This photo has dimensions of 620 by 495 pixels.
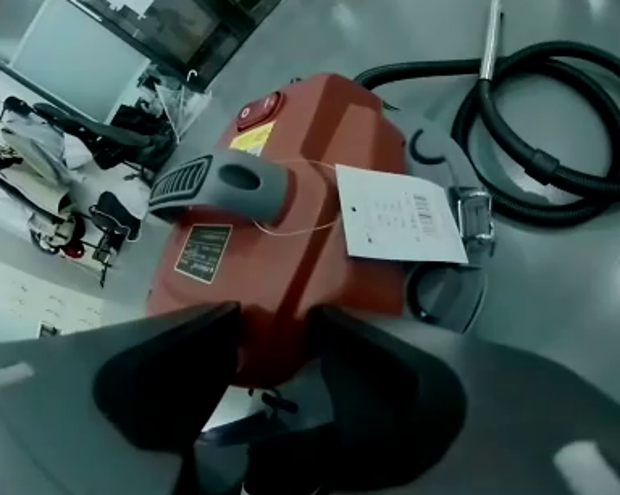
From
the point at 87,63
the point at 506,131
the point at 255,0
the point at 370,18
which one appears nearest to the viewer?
the point at 506,131

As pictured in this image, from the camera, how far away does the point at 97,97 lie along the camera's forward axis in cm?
157.1

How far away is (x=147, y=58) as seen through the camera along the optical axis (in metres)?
1.58

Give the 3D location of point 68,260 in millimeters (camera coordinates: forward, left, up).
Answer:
(2202, 2853, -343)

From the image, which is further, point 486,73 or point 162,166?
point 162,166

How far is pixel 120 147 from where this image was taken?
1.61 m

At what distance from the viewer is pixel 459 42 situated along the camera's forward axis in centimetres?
50.8

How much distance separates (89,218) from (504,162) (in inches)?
123.29

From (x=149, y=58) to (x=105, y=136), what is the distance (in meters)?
0.88

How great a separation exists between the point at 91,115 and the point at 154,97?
70.5cm

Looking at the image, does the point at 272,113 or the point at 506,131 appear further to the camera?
the point at 506,131

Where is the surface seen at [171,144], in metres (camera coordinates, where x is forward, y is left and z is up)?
(1.930, 1.307, 0.926)

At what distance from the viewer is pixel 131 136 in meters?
1.67

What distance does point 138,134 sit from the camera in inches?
68.17

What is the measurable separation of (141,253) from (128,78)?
5.775 ft

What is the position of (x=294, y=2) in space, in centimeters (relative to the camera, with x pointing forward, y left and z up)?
(145.1, 8.6, 212.3)

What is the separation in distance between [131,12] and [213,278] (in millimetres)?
2768

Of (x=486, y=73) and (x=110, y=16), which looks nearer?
(x=486, y=73)

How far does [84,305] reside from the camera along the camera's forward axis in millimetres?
2308

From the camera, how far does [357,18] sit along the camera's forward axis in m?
0.84

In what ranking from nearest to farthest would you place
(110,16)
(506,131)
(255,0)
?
(506,131)
(110,16)
(255,0)

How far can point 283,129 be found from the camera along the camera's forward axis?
0.17m

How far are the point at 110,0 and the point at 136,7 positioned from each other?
263 millimetres
